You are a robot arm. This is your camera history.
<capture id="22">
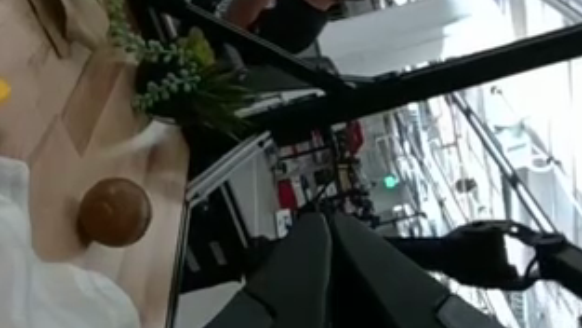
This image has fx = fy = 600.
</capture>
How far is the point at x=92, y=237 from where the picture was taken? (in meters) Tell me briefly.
It's about 0.45 meters away.
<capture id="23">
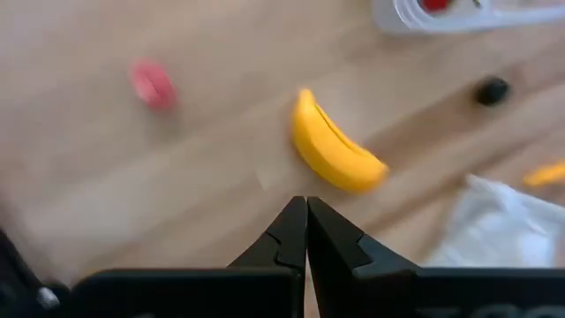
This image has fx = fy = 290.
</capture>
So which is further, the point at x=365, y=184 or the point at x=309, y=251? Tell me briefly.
I think the point at x=365, y=184.
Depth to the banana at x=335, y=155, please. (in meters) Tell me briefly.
That's 0.22 meters.
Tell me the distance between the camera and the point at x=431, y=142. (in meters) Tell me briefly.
About 0.27 meters from the camera.
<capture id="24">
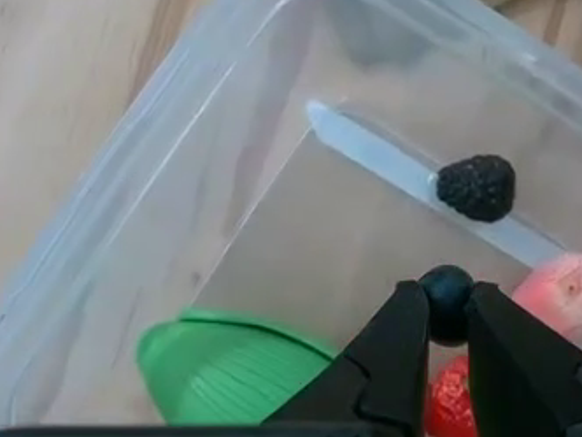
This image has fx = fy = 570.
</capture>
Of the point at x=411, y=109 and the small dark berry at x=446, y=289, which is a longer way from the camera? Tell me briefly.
The point at x=411, y=109 is deeper.
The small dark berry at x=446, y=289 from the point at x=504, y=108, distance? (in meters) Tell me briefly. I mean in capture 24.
Estimated: 0.13 meters.
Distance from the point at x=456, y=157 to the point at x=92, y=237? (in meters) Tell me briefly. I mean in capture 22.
About 4.18 meters, straight-line.
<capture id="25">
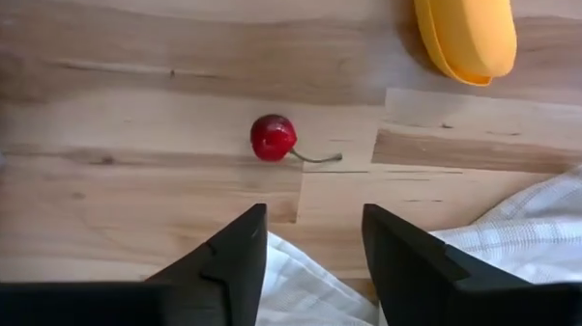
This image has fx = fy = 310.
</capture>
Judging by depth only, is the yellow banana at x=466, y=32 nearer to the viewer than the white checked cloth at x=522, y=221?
Yep.
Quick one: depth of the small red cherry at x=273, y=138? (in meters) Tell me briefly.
Roughly 0.16 meters from the viewpoint.
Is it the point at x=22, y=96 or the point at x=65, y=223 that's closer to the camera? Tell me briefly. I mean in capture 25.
I'd say the point at x=22, y=96.
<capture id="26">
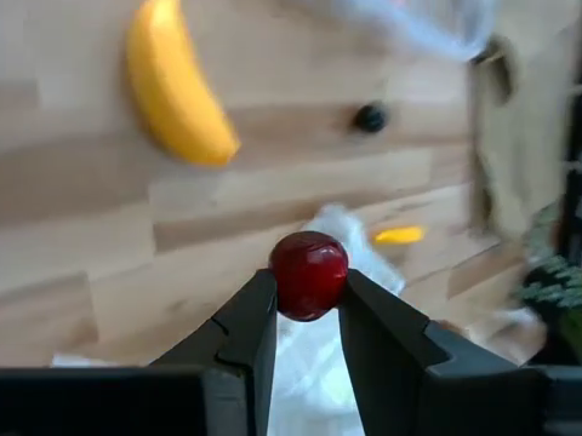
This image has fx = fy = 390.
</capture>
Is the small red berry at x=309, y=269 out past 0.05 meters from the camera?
Yep.
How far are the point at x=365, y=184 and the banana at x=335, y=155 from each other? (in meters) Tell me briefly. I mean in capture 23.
Roughly 0.04 meters in a straight line.
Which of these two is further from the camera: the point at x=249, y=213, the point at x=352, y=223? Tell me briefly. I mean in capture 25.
Probably the point at x=352, y=223.
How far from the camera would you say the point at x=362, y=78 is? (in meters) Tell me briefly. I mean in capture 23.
0.25 meters, roughly.
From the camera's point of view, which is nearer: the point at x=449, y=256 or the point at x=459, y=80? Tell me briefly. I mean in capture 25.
The point at x=449, y=256.
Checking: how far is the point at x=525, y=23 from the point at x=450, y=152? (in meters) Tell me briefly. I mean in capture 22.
~1.02 meters
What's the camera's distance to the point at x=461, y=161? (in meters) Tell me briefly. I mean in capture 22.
I'd estimate 4.40 meters.
